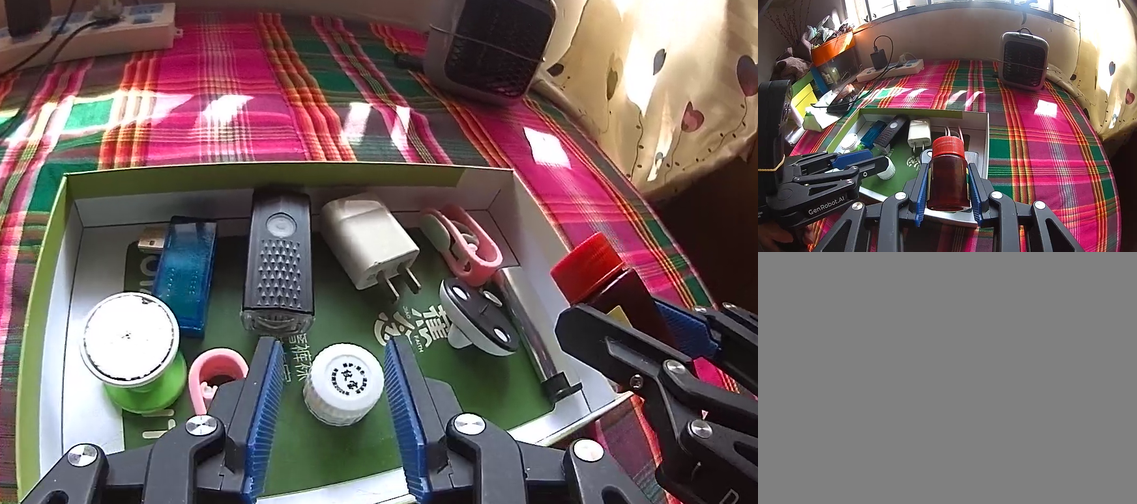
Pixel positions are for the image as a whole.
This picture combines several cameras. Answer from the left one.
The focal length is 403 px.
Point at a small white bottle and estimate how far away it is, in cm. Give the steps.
Location: (345, 381)
Endpoints: (308, 371), (380, 400)
Size in pixels = sqrt((380 - 308)^2 + (400 - 371)^2) = 78 px
Physical size ≈ 2.7 cm
Distance from the camera = focal length * physical size / size in pixels = 403 * 2.7 / 78 = 14.0 cm
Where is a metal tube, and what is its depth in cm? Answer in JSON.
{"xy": [527, 325], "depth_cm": 18.2}
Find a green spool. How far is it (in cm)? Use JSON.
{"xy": [132, 349], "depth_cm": 11.2}
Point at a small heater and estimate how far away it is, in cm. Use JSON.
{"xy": [494, 31], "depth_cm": 30.6}
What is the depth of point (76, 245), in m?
0.162
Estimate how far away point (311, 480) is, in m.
0.126
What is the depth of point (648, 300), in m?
0.111
